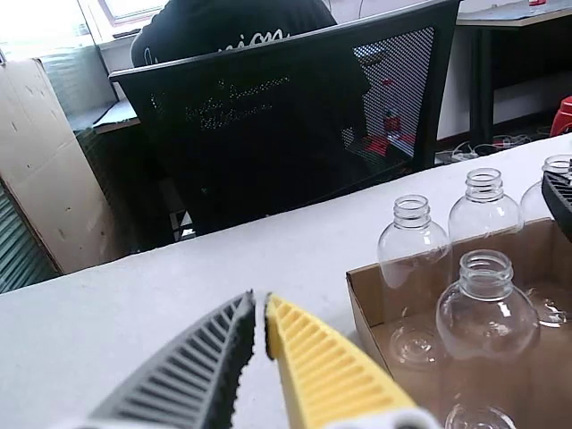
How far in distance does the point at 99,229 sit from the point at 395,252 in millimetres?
1706

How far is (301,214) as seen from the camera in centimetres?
51.4

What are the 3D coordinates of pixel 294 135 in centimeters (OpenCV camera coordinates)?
(1.2, -13.7, 69.4)

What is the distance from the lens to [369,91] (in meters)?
0.672

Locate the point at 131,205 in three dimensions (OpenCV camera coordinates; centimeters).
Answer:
(-83.5, -5.3, 216.1)

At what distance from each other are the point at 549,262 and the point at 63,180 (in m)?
1.577

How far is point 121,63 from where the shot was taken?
8.129 ft

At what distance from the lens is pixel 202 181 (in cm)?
72.3

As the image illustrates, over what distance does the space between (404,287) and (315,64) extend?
45.3 cm

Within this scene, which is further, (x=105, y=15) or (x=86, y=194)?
(x=105, y=15)

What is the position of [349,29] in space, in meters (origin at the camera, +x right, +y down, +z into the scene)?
(0.090, -0.267, 0.583)

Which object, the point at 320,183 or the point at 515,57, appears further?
the point at 515,57

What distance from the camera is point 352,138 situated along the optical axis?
726mm

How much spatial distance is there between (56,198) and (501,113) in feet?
7.897

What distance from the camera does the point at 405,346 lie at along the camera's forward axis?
0.909ft

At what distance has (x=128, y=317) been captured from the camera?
408 millimetres

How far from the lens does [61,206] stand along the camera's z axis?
1429 millimetres

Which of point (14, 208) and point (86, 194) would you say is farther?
point (86, 194)

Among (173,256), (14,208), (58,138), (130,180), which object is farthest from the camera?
(130,180)

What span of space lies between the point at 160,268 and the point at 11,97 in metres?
1.135

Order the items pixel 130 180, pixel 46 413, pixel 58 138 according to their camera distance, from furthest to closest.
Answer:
pixel 130 180
pixel 58 138
pixel 46 413

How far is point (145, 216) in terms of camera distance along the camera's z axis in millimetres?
2218

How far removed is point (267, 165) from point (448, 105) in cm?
209.3
